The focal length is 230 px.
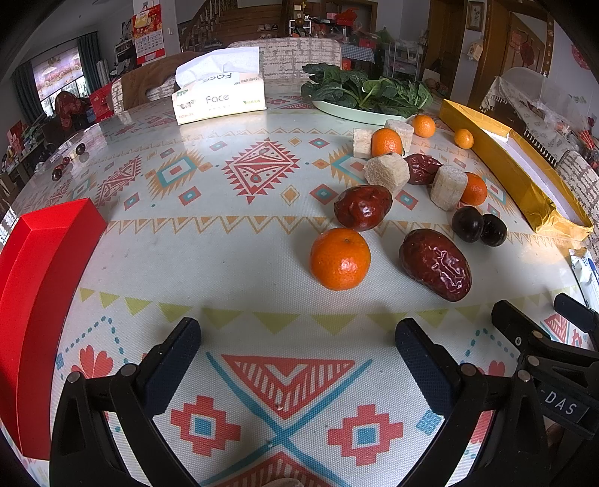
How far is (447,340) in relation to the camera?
105 millimetres

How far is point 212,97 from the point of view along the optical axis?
0.836ft

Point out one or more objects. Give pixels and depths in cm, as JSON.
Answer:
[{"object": "tissue pack", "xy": [219, 98], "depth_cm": 25.9}]

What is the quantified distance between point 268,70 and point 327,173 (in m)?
0.698

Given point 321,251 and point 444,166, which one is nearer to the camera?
point 321,251

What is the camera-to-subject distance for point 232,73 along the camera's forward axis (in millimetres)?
252

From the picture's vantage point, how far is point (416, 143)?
0.801 ft

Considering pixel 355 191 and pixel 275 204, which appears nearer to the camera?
pixel 355 191

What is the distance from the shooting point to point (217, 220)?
0.159m

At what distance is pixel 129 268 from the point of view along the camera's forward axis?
133 millimetres

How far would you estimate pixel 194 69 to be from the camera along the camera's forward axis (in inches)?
9.31

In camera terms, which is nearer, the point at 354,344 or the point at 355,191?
the point at 354,344

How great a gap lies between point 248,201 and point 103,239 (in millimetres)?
140

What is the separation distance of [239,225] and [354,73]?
0.280 m

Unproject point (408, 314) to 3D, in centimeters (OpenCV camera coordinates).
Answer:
(6.2, 3.5, 11.7)

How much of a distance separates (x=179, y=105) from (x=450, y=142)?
403 mm

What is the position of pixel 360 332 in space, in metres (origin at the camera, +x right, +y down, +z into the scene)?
(0.032, 0.041, 0.112)

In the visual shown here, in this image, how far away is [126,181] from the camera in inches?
7.86
